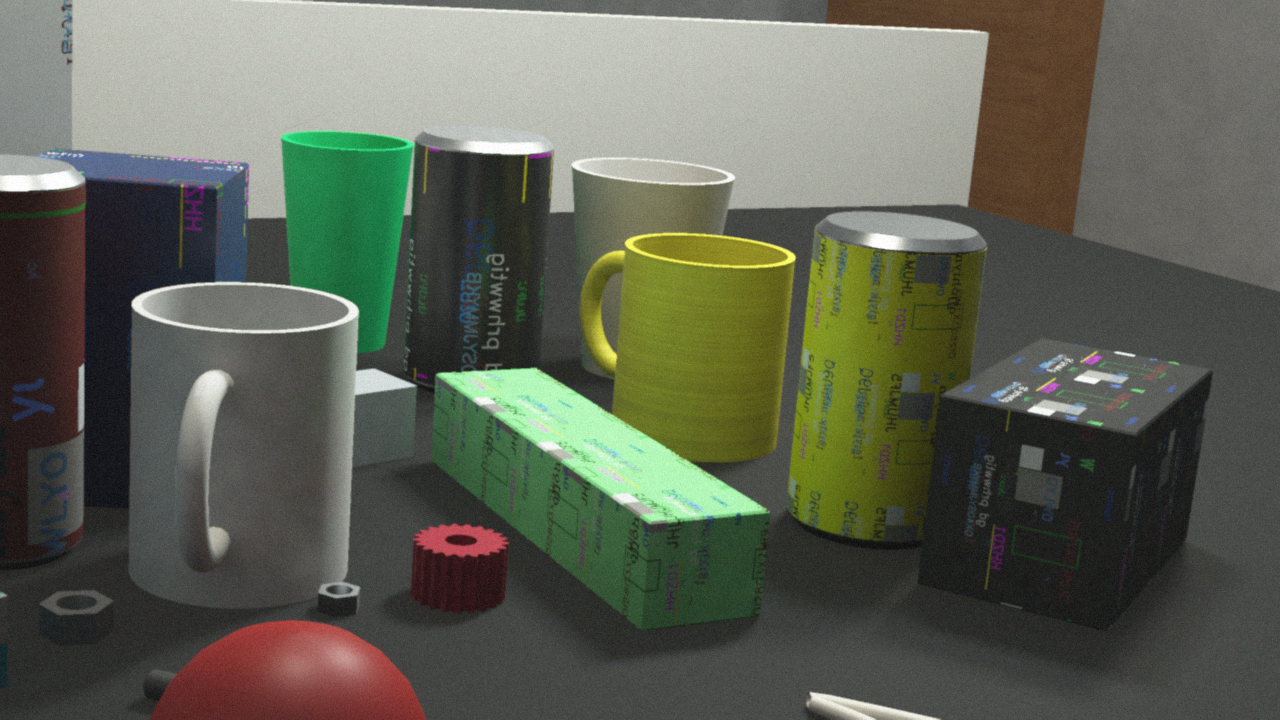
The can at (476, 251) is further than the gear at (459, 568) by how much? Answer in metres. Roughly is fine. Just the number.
0.24
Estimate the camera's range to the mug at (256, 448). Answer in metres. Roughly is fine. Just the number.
0.59
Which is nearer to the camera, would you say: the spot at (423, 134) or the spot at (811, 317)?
spot at (811, 317)
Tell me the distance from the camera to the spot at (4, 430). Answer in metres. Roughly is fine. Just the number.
0.60
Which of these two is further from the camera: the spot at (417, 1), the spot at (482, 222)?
spot at (417, 1)
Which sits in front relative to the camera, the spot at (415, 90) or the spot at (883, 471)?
spot at (883, 471)
